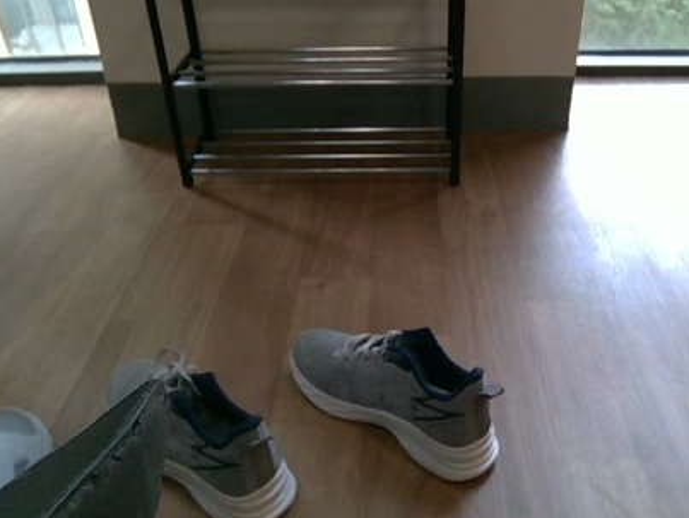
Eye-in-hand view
<question>the depth at the spot at pixel (614, 151)?</question>
<answer>~130.1 centimetres</answer>
<question>For this image, is the camera closer to the spot at pixel (200, 450) or not, when compared with the spot at pixel (659, 64)? Reply YES or NO.</question>
<answer>YES</answer>
<question>Now determine: the sneakers at (212, 447) or the spot at pixel (626, 105), which is farther from the camera?</question>
<answer>the spot at pixel (626, 105)</answer>
<question>For this image, is the camera closer to the spot at pixel (683, 351) or not, when compared with the spot at pixel (489, 270)? Reply YES or NO.</question>
<answer>YES</answer>
<question>What's the depth of the spot at pixel (298, 359) in this frame?</question>
<answer>~78.0 centimetres</answer>
